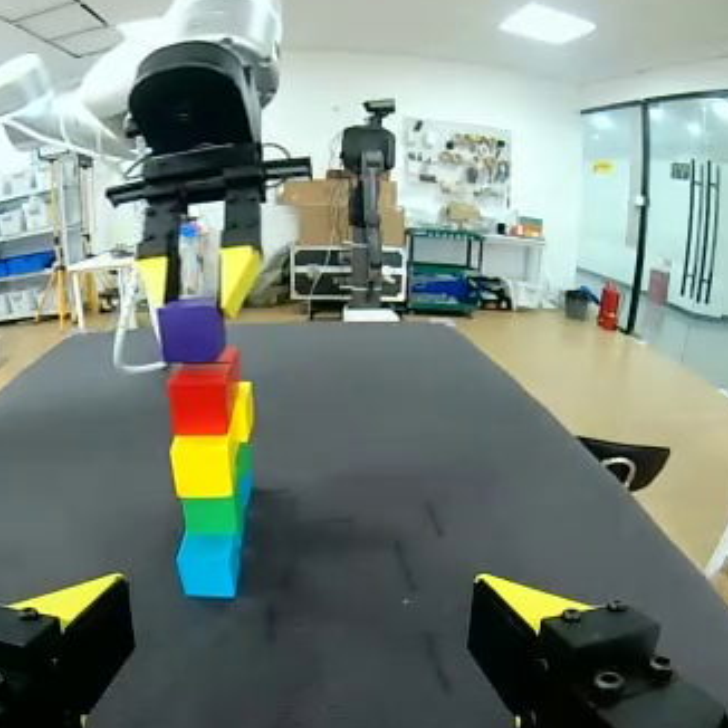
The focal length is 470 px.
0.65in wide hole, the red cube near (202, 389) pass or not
Nope
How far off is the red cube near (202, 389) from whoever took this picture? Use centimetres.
23.5cm
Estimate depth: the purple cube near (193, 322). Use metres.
0.235m
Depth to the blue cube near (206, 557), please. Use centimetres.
24.7cm
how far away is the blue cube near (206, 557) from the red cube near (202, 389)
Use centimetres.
9.2cm
